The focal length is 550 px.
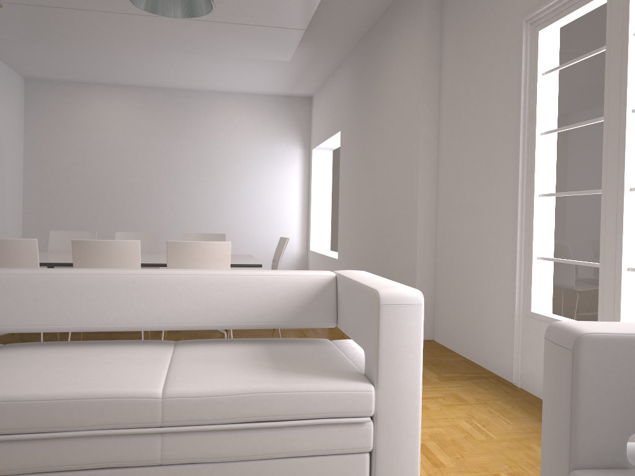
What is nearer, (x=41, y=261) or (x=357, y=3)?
(x=41, y=261)

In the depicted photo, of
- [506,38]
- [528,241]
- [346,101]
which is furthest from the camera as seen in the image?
[346,101]

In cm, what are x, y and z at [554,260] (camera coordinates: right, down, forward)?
(149, 21, 346)

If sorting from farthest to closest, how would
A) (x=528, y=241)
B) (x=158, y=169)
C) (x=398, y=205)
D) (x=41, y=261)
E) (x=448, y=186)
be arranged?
(x=158, y=169)
(x=398, y=205)
(x=448, y=186)
(x=41, y=261)
(x=528, y=241)

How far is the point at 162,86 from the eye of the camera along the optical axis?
399 inches

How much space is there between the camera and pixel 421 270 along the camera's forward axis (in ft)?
16.9

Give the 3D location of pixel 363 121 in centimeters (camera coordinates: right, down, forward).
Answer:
(58, -135, 705)

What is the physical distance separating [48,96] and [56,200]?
1.86 meters

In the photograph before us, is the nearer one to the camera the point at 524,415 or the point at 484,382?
the point at 524,415

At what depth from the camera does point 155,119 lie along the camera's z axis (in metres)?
10.2

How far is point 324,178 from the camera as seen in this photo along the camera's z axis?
1061cm

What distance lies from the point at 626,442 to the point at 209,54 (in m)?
7.09

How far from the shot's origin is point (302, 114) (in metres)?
10.7

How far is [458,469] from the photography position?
2.46 meters

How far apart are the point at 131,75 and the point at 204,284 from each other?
7.90 meters

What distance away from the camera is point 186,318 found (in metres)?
2.46

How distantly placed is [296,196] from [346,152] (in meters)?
3.00

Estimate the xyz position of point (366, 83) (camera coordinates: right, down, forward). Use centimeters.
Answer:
(62, -179, 692)

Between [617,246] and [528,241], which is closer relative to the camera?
[617,246]

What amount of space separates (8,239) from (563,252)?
145 inches

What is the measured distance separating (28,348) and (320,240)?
27.4 feet

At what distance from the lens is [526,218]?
369 centimetres

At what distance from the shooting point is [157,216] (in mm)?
10244
